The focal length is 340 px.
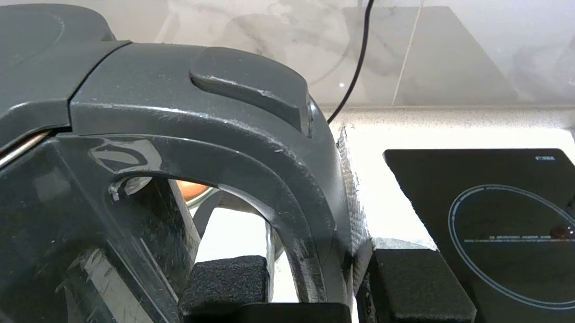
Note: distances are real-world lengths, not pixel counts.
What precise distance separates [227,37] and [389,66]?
0.263m

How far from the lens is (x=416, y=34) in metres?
0.514

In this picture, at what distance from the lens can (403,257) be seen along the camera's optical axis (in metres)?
0.072

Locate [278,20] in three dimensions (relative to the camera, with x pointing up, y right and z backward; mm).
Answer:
(207, -14, -494)

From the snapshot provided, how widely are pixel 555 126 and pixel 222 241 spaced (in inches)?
29.75

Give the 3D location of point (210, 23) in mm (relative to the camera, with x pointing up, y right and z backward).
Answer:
(205, -114, -493)

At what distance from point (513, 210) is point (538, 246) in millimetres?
60

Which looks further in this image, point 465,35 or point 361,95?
point 361,95

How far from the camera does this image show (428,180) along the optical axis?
0.548m

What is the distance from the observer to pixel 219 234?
8.2 centimetres

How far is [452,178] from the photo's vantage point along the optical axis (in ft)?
1.810

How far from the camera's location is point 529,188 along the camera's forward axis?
0.540m

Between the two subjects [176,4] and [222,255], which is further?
[176,4]

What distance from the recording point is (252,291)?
7.0 cm

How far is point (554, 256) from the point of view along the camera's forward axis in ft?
1.516

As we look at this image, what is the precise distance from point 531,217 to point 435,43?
0.294 metres

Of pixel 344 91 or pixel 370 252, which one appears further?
pixel 344 91

